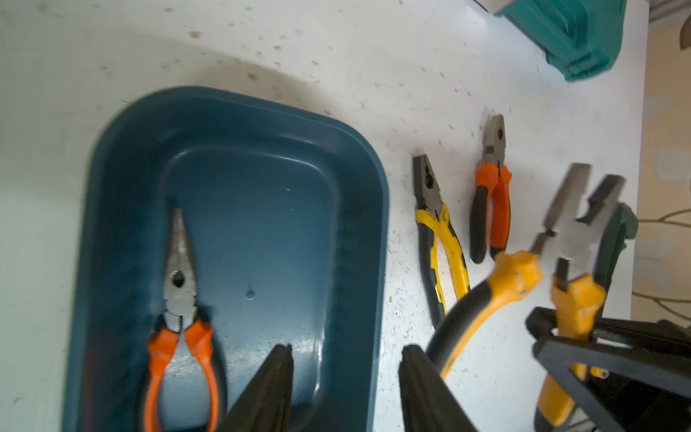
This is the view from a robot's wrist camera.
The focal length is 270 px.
Query: distance camera the yellow-and-black combination pliers at (438, 234)
Report lengths in centimetres.
Result: 28.0
Query: i need the depth for the shorter orange-and-black pliers at (492, 209)
Report lengths in centimetres.
Result: 31.2
Query: What's the distance to point (554, 103) from the camera position? Report lengths in centimetres.
Result: 37.3
Query: Between point (222, 38) and the shorter orange-and-black pliers at (492, 209), how far is it? Report lengths in centimetres.
Result: 31.3
Query: Depth order question: does point (425, 274) come after point (222, 38) going away from the camera?
Result: yes
Query: i need the depth for point (394, 302)
Report lengths in centimetres.
Result: 27.3
Query: Camera-wise, point (482, 22) or point (600, 348), which is closer?
Result: point (600, 348)
